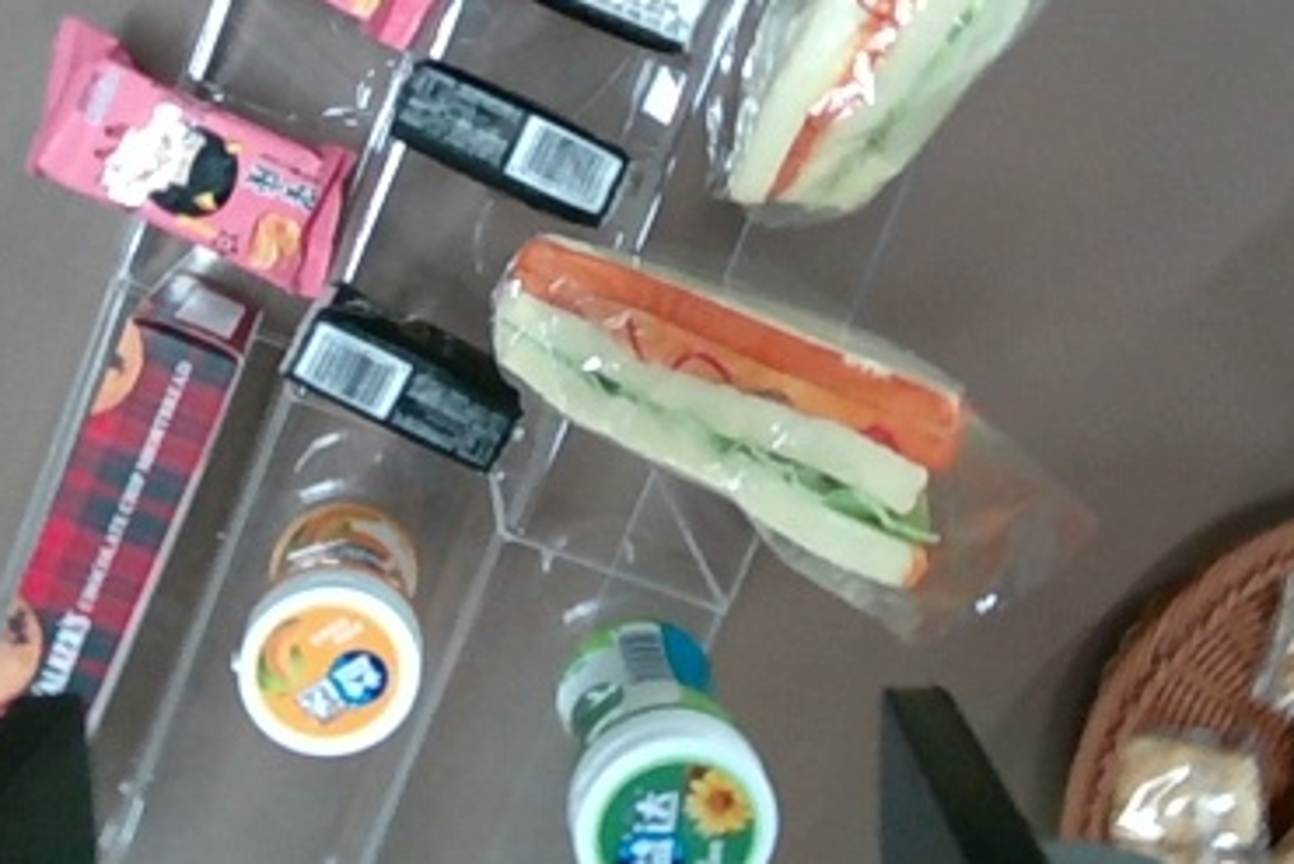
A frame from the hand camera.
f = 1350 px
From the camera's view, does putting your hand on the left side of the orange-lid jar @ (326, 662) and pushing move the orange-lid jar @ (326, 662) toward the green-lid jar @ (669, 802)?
Yes.
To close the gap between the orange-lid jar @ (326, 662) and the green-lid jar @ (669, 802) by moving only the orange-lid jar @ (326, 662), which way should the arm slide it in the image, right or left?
Right.
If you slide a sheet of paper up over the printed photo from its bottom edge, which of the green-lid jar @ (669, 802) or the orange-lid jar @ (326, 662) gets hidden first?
The green-lid jar.
